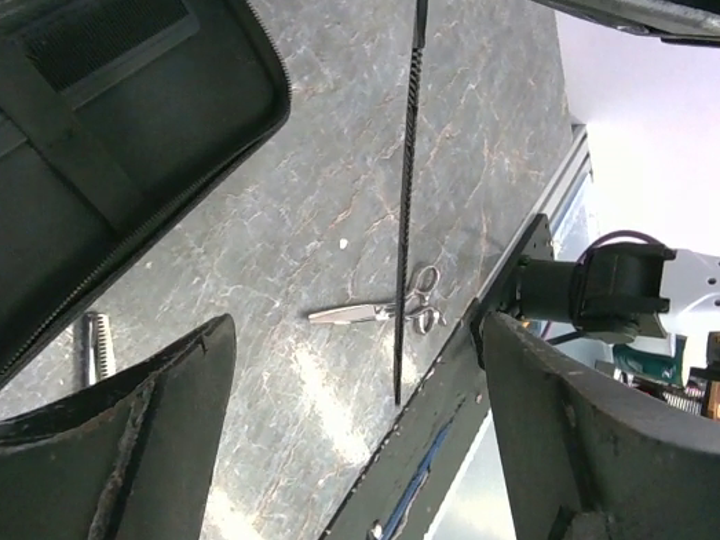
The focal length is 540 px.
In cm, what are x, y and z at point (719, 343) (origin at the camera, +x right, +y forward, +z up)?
(91.7, 135.9, -18.8)

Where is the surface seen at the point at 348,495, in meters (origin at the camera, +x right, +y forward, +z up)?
(-0.008, 0.375, -0.155)

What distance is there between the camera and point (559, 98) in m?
0.656

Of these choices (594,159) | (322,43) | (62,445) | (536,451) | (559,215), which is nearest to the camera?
(62,445)

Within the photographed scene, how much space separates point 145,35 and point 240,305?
0.136 m

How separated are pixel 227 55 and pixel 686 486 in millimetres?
251

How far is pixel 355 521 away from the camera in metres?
0.380

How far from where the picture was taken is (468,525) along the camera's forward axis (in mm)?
526

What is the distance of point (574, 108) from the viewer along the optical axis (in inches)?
28.74

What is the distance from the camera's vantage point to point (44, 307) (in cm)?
20.0

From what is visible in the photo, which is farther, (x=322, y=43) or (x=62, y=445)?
(x=322, y=43)

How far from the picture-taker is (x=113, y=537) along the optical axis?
0.259 ft

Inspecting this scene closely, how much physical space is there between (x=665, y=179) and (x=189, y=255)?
27.71 inches

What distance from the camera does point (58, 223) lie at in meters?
0.201

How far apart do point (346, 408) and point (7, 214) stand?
0.239m

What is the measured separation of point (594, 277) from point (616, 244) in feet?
0.119

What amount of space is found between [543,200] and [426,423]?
0.321 metres

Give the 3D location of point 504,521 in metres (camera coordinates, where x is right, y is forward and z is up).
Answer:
(0.161, 0.601, -0.280)

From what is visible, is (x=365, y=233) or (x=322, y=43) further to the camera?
(x=365, y=233)

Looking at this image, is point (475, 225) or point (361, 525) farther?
point (475, 225)

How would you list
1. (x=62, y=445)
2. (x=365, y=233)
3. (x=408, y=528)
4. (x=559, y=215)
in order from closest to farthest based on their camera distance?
(x=62, y=445)
(x=365, y=233)
(x=408, y=528)
(x=559, y=215)

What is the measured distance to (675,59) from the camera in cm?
63.4

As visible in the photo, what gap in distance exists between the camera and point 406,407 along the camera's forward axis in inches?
16.73
